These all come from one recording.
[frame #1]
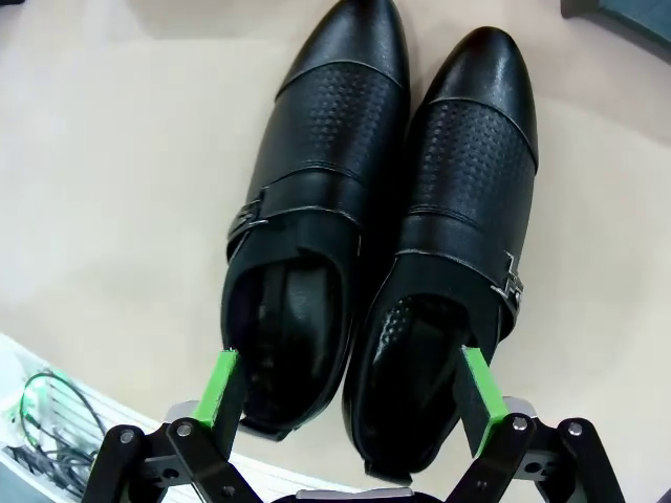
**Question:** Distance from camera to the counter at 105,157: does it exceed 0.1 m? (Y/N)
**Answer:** Y

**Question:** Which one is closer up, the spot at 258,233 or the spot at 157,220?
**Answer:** The spot at 258,233 sits closer.

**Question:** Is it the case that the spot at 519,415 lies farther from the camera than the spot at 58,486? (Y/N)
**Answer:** N

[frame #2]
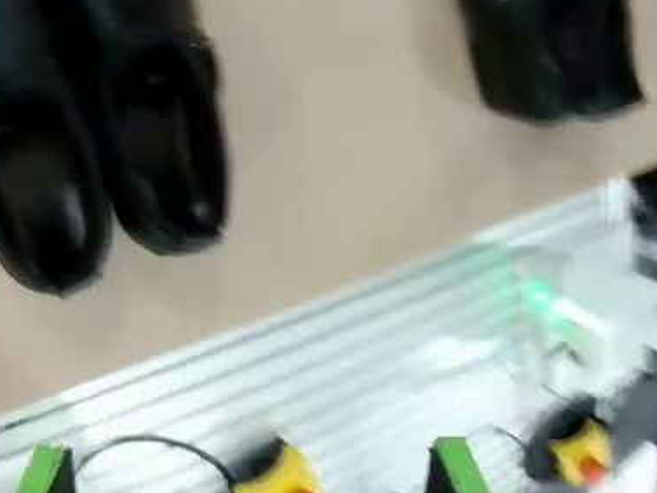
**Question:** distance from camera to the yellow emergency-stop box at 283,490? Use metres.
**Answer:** 0.613 m or so.

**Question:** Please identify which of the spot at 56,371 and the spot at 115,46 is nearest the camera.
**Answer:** That's the spot at 115,46.

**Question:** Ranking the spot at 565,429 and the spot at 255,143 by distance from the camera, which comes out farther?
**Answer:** the spot at 565,429

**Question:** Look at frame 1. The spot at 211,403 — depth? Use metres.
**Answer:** It's roughly 0.103 m from the lens.

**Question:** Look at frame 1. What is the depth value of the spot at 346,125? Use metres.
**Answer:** Looks like 0.185 m.

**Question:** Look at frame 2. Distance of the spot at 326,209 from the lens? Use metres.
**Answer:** Its depth is about 0.475 m.

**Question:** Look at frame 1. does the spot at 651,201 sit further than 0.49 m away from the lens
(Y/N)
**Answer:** N

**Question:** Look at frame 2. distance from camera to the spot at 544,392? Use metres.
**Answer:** I'd estimate 0.873 m.

